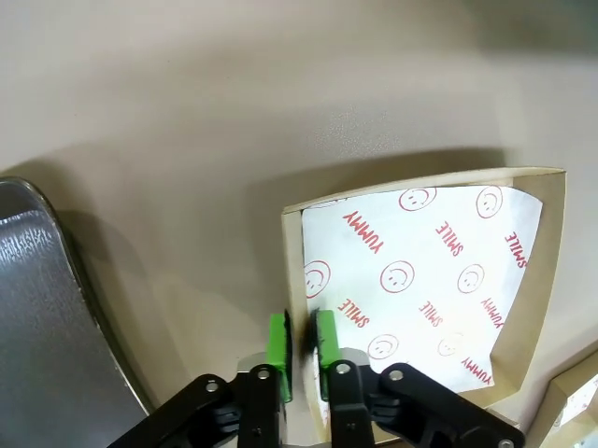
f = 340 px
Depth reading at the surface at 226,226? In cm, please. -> 14.9
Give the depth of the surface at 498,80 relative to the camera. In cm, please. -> 13.7
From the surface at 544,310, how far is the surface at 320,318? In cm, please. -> 12.2
